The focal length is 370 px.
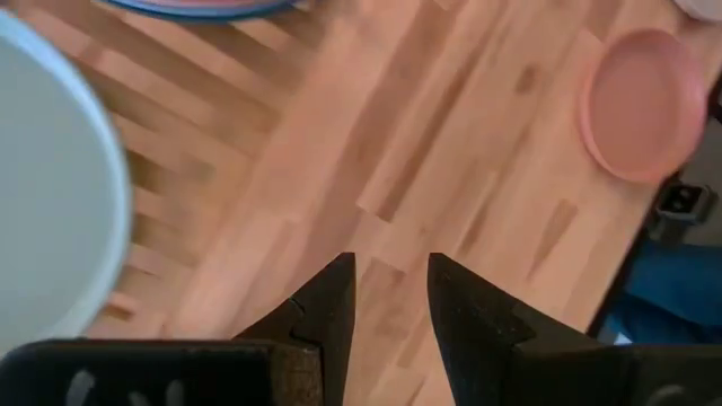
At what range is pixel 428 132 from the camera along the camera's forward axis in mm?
400

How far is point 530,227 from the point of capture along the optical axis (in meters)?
0.445

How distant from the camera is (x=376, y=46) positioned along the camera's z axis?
14.80 inches

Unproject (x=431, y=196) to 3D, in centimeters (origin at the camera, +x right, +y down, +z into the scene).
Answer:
(7.6, -1.1, 40.8)

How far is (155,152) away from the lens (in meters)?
0.332

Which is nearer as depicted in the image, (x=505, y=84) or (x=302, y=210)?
(x=302, y=210)

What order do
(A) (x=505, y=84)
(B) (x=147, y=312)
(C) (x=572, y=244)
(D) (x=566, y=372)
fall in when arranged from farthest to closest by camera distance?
(C) (x=572, y=244)
(A) (x=505, y=84)
(B) (x=147, y=312)
(D) (x=566, y=372)

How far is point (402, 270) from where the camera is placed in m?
0.408

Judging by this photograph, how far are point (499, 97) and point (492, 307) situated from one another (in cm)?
39.6

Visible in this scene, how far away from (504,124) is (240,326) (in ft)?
1.197

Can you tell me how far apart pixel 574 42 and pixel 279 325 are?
50.8 cm

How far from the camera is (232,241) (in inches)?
14.18

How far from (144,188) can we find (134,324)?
12.9 centimetres

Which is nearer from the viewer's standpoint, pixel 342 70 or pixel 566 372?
pixel 566 372

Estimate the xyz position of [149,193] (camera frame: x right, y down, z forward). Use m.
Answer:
(-0.199, -0.012, 0.337)

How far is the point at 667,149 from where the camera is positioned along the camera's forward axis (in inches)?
19.20

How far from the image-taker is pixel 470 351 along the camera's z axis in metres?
0.076

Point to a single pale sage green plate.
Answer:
[51,192]
